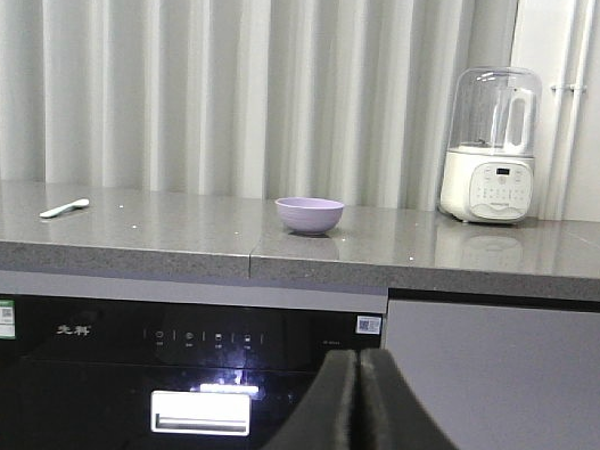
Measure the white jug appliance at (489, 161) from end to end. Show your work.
Actual size ≈ 36.0 cm
Edge pixels: (483, 221), (499, 67)
Size in pixels = sqrt((499 - 483)^2 + (221 - 67)^2) = 155 px
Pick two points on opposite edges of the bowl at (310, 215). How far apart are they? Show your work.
Actual size ≈ 11.7 cm
Edge pixels: (279, 215), (340, 215)
Size in pixels = 340 - 279 = 61 px
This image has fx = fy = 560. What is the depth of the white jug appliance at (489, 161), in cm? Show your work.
Distance from the camera = focal length * actual size / size in pixels = 560 * 36.0 / 155 = 130.1 cm
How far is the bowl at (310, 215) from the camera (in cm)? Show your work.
Distance from the camera = focal length * actual size / size in pixels = 560 * 11.7 / 61 = 107.4 cm
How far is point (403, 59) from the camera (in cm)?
145.2
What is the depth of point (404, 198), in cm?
151.6
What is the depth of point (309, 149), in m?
1.465
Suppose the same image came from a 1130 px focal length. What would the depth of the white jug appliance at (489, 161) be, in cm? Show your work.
Distance from the camera = focal length * actual size / size in pixels = 1130 * 36.0 / 155 = 262.5 cm
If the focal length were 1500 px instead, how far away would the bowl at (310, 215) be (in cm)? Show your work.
Distance from the camera = focal length * actual size / size in pixels = 1500 * 11.7 / 61 = 287.7 cm
